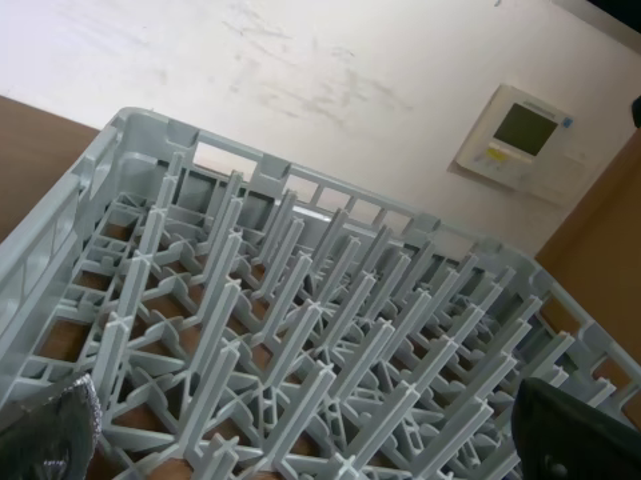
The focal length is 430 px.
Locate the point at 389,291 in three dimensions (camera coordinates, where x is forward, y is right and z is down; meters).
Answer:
(0.434, 0.068, 0.051)

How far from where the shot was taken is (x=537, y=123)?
25.17 inches

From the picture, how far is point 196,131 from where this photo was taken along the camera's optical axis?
40.2 centimetres

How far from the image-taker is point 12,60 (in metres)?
0.51

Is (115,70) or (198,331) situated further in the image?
(115,70)

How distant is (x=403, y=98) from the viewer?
0.59 metres

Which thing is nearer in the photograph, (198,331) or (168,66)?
(198,331)

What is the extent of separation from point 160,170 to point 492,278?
38.9 cm

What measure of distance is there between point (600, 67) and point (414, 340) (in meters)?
0.48

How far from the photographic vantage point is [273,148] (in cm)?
60.4

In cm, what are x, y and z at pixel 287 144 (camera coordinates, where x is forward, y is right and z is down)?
(60.4, -4.6, -13.3)

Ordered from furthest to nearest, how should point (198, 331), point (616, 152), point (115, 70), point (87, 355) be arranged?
point (616, 152) > point (115, 70) > point (198, 331) > point (87, 355)

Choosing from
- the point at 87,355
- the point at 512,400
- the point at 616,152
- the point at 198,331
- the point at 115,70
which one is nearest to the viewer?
the point at 87,355

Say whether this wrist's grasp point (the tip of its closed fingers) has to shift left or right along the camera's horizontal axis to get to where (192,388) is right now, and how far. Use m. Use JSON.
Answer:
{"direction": "left", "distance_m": 0.077}

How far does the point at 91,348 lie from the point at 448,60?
536mm

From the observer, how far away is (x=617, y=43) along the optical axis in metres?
0.60

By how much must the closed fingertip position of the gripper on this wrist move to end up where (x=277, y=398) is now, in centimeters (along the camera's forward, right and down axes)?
(19.8, -2.6, 7.3)

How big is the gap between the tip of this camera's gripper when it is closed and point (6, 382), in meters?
0.20

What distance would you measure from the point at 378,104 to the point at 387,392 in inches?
15.41

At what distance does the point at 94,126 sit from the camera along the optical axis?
1.827 feet

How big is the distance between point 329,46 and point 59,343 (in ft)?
1.49

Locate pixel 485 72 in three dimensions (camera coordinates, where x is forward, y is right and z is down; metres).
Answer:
(0.591, 0.222, -0.227)

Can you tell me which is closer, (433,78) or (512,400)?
(512,400)

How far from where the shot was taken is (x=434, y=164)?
65.1 centimetres

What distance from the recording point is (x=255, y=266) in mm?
437

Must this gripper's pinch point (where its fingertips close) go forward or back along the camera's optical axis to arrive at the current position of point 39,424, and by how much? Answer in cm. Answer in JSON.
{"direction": "back", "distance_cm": 2.2}

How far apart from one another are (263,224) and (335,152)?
21.2cm
